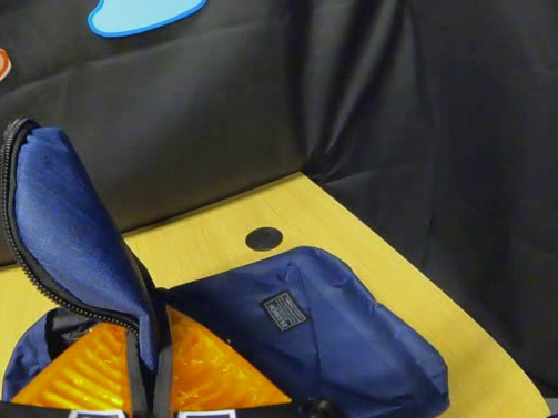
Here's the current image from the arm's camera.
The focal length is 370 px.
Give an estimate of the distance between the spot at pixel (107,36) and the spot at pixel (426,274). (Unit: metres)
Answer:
0.834 m
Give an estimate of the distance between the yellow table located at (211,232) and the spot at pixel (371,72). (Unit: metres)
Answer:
0.409 m
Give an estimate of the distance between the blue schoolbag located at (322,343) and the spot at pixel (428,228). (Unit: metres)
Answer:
0.541 m
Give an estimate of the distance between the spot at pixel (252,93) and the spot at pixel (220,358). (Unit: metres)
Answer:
0.465 m
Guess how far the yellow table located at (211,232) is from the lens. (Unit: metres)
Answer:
0.550 m
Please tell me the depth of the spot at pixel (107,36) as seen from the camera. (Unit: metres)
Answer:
0.351 m
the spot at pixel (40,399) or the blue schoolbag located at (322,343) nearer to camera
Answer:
the spot at pixel (40,399)
